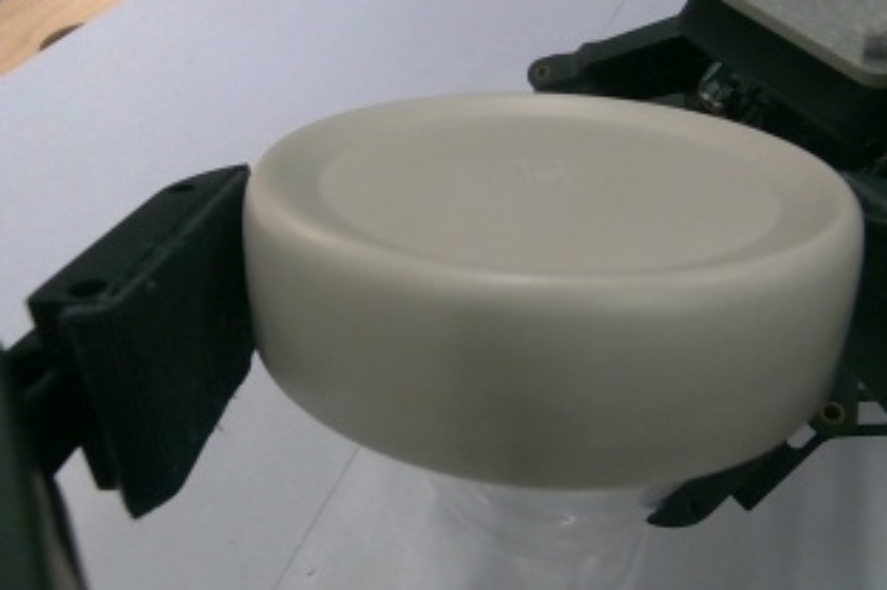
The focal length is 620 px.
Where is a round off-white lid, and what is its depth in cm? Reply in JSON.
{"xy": [568, 357], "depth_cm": 6.0}
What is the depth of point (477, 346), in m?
0.06
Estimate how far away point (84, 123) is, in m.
0.34
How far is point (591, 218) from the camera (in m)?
0.08
